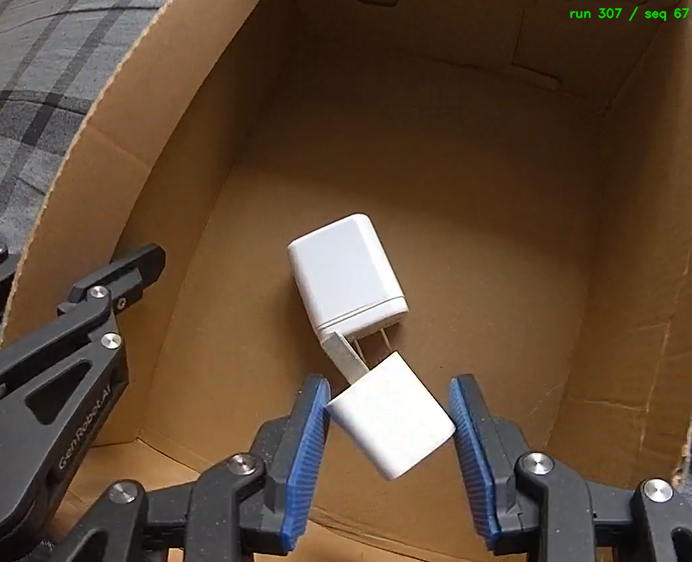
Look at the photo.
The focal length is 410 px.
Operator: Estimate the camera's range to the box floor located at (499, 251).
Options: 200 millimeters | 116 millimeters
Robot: 200 millimeters
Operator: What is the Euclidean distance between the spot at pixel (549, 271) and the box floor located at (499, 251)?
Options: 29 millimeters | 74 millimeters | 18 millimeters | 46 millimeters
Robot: 29 millimeters
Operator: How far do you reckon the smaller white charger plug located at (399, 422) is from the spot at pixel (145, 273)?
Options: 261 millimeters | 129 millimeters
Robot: 129 millimeters
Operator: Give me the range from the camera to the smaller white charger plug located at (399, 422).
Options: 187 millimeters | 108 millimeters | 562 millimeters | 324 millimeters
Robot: 108 millimeters
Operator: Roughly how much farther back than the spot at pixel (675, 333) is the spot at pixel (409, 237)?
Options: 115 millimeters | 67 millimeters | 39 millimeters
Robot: 115 millimeters
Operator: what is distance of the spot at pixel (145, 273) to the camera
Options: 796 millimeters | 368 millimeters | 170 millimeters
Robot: 170 millimeters
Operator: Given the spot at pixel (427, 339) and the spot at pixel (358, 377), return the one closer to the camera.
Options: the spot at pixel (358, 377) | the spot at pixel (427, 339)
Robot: the spot at pixel (358, 377)
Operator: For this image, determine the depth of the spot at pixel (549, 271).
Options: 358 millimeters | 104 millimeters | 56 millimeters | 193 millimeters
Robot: 193 millimeters
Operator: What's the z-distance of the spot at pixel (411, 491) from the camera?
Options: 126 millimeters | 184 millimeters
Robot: 184 millimeters
